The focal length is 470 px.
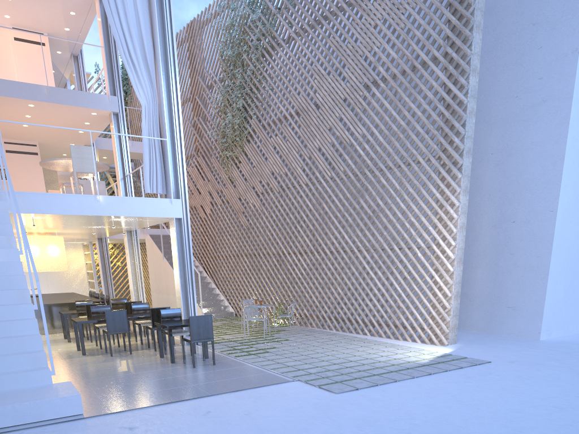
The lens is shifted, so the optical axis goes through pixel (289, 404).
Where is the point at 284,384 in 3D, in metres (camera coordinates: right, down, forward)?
(-0.03, -0.13, 3.23)

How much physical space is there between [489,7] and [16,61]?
18.6 feet

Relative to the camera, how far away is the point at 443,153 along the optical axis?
408 cm

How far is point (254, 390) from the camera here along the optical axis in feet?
10.2

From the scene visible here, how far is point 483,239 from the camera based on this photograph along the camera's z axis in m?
5.01

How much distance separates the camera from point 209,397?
9.71 ft

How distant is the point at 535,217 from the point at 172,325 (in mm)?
3608

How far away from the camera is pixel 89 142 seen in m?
6.88

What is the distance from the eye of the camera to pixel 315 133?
5182 millimetres

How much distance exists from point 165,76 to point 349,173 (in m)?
1.96

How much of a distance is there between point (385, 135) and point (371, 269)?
4.16 feet

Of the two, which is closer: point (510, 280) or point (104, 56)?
point (510, 280)

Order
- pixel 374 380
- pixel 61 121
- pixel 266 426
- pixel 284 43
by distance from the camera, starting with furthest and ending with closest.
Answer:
pixel 61 121 → pixel 284 43 → pixel 374 380 → pixel 266 426

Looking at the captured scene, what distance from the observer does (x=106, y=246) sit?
755 cm

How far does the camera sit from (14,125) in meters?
5.97

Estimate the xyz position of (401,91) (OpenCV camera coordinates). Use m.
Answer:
(1.02, -2.86, 4.27)

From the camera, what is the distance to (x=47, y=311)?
573 cm

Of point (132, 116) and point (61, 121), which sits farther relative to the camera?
point (132, 116)

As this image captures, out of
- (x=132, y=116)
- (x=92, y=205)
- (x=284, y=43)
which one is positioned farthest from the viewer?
(x=132, y=116)

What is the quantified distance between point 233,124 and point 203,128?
1.05 m

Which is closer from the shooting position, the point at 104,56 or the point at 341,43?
the point at 341,43

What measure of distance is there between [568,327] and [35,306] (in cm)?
498

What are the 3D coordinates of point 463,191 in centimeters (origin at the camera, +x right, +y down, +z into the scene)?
(154, -189, 413)
